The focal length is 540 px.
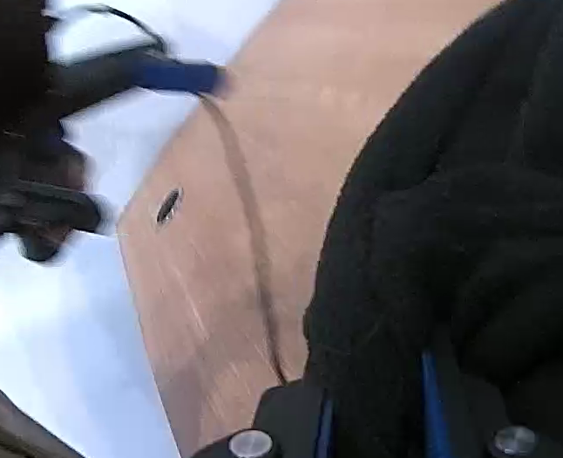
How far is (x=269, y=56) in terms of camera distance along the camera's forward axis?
845 mm

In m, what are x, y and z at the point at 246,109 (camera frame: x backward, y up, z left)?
(-0.783, 0.173, 0.054)

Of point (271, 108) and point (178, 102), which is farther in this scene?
point (178, 102)

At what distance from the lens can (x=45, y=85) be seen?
26.3cm

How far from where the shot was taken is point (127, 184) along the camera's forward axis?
39.26 inches

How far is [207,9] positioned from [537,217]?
935mm

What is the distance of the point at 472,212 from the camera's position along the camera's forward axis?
0.384 ft

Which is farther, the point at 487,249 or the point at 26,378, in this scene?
the point at 26,378

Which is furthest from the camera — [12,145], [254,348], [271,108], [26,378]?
[26,378]

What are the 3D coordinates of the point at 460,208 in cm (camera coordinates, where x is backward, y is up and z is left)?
(-11.8, 0.4, -4.0)

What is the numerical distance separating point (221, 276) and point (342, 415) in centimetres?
46.1

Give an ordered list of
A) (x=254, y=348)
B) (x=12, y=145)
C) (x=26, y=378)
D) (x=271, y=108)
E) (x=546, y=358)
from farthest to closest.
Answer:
(x=26, y=378), (x=271, y=108), (x=254, y=348), (x=12, y=145), (x=546, y=358)

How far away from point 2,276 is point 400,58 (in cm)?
77.6

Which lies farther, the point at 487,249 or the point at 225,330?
the point at 225,330

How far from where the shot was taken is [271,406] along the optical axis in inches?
3.90

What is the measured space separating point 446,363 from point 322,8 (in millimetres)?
777

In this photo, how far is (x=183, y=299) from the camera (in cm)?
60.5

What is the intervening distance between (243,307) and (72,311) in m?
0.602

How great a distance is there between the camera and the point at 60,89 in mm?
264

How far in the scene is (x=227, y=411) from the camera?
0.419m

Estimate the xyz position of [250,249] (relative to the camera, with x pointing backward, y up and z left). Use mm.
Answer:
(-534, -21, 31)

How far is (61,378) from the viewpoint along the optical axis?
3.230 ft

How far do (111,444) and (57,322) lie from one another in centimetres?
31.2
